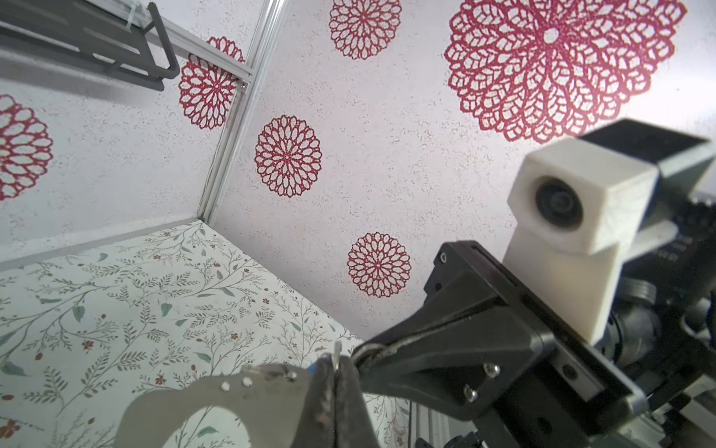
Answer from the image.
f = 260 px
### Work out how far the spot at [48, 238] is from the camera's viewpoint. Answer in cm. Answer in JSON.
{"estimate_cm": 43.3}

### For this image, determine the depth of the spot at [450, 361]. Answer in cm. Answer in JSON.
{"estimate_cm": 12.5}

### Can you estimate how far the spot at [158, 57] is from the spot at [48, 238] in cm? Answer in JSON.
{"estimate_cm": 37.6}

